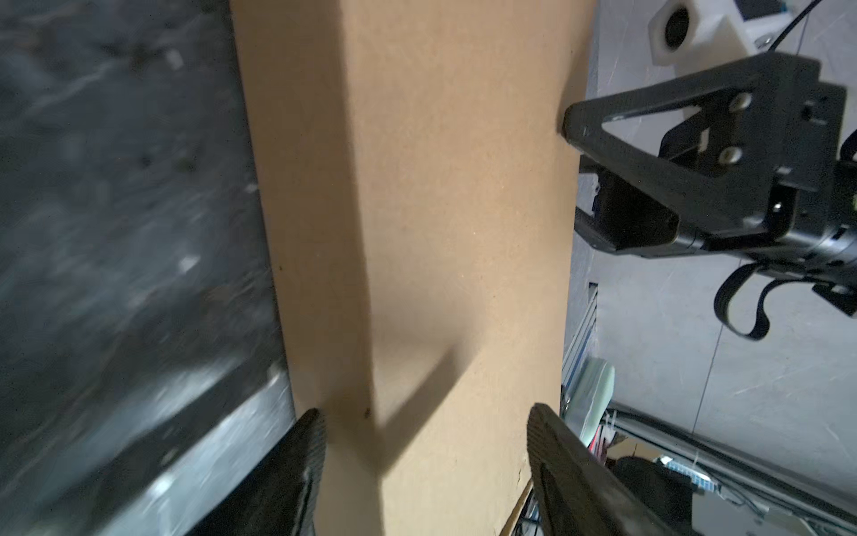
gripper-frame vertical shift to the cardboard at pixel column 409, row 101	Up 8.6 centimetres.
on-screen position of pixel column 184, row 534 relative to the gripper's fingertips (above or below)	Below.
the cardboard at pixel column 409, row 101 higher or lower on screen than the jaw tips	Higher.
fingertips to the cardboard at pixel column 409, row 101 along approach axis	1.7 centimetres.
